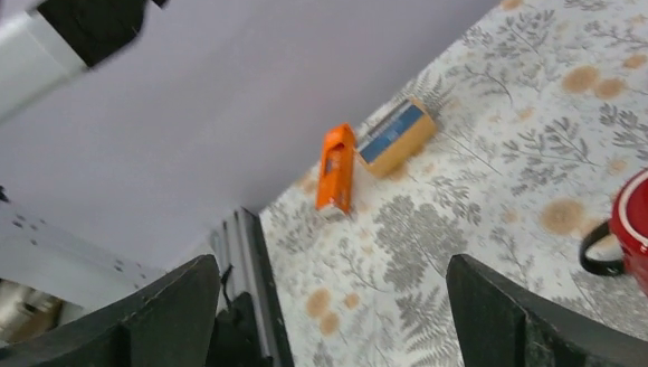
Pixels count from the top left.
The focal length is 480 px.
* **point (513, 207) depth from viewpoint:** 497 mm.
* **direct distance point (513, 207)–point (216, 44):** 477 mm.
* **point (3, 273) vs point (453, 47) nearer:** Point (3, 273).
* **point (308, 67) to point (3, 273) straight line:** 500 mm.
